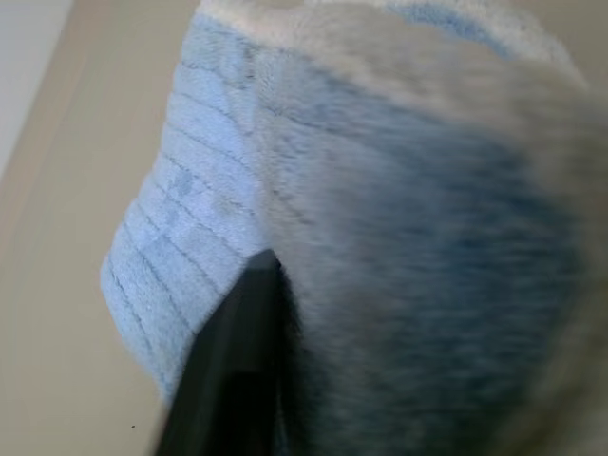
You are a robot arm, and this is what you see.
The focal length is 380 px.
A string stretched from the surface at (176,301) to the surface at (254,277) would measure 51 mm.
Relative to the surface at (346,415), the surface at (176,301) is further back by 50 mm.
distance from the surface at (304,233) to the surface at (309,415) is roughly 32 mm
A straight line from the surface at (346,415) to the surface at (332,242) would be 29 mm long.
Seen from the camera, the surface at (332,242) lies at a depth of 67 mm.
Between the surface at (172,193) and the surface at (304,233), the one closer to the camera is the surface at (304,233).
